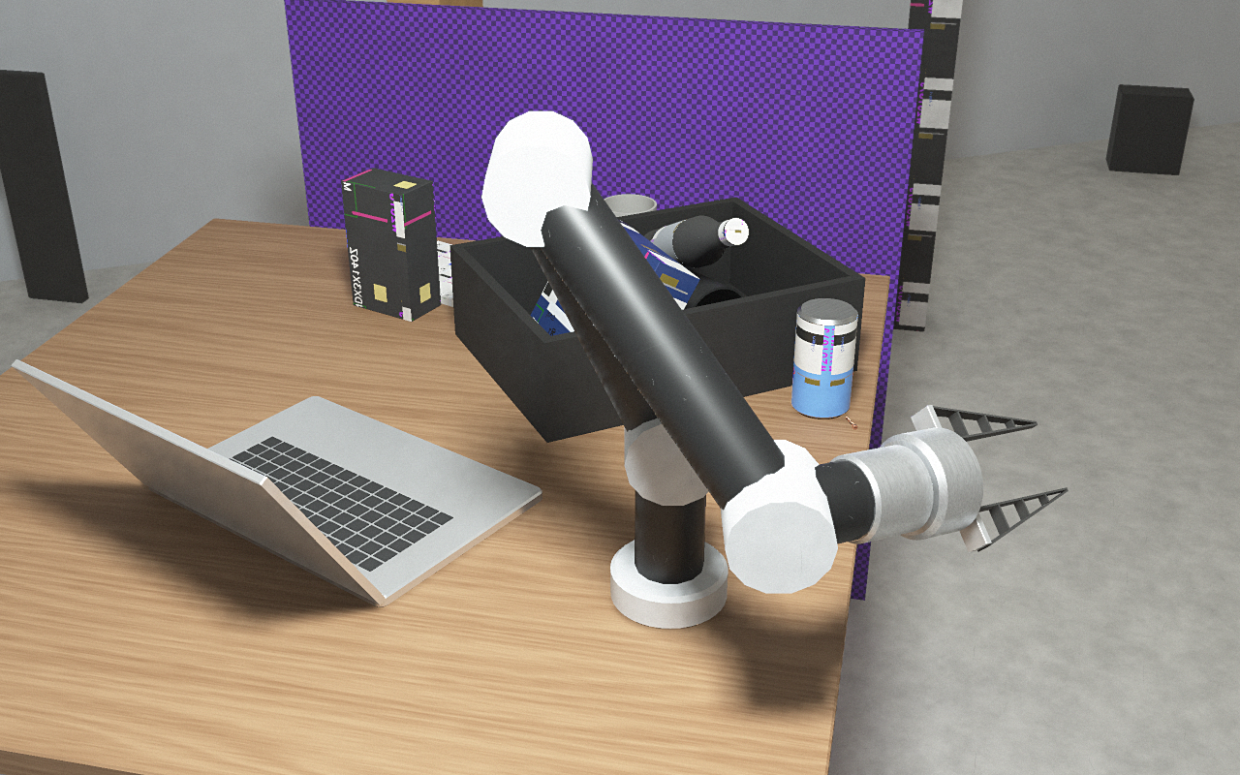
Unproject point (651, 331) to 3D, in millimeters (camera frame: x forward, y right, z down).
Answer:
(1001, 23, -41)

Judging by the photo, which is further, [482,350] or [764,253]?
[764,253]

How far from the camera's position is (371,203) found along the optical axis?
1.702 meters

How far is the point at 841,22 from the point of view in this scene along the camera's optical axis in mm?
4431

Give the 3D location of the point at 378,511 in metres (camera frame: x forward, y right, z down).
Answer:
(1.336, -0.236, 0.122)

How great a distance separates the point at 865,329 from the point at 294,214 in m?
2.708

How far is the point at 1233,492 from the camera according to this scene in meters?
2.878

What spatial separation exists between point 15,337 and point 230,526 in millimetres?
2542

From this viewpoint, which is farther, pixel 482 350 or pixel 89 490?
pixel 482 350

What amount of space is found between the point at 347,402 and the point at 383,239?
257 millimetres

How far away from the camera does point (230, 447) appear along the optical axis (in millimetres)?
1447

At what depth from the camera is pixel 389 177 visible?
172.5 cm

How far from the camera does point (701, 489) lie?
1132 mm

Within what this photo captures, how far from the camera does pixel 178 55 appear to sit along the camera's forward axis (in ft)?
12.343

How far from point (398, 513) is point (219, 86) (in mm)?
2835

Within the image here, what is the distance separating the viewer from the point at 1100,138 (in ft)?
16.445

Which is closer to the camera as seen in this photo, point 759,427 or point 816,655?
point 759,427
